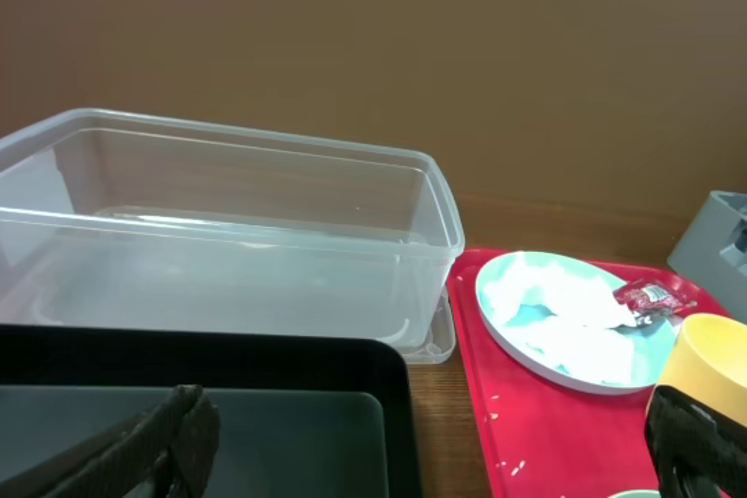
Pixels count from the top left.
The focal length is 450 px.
Ignoring sideways offset, the napkin at x=563, y=311 is ahead of the fingertips along the tool axis by 27.0 cm.
In this image, the napkin at x=563, y=311 sits on the gripper's right.
